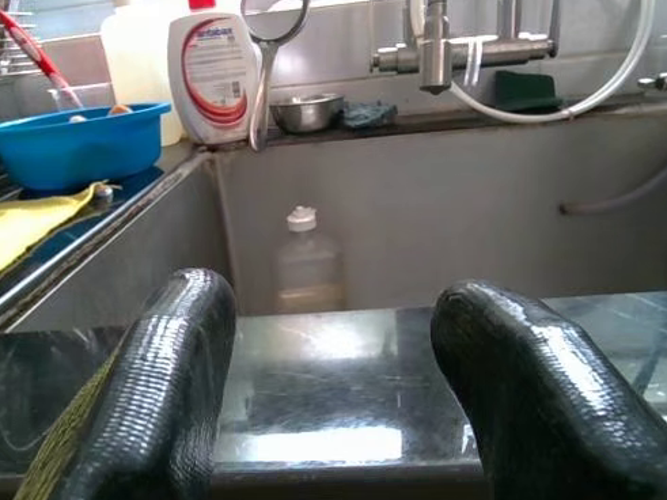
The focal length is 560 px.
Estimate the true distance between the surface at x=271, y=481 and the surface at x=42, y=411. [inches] 3.1 inches
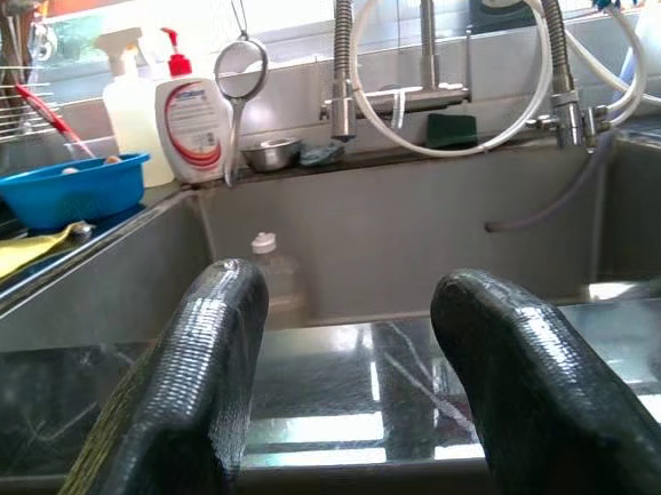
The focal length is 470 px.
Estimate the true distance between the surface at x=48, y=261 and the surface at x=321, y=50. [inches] 19.0 inches
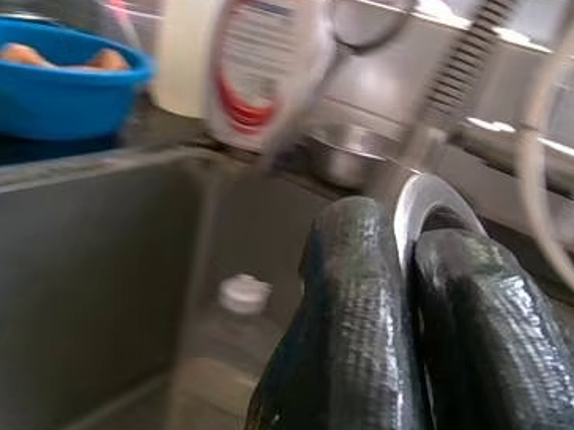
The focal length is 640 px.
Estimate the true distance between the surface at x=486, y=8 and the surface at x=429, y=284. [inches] 7.8 inches
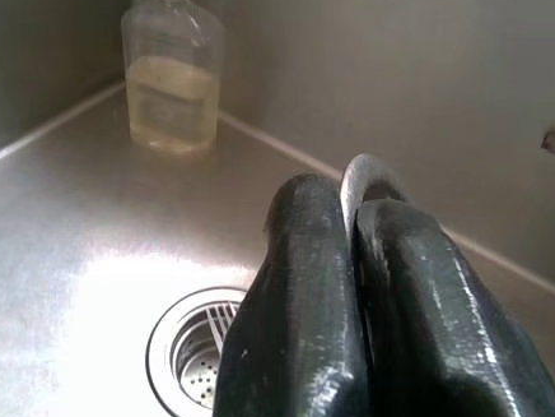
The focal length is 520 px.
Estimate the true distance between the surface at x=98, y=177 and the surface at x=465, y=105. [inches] 11.8 inches
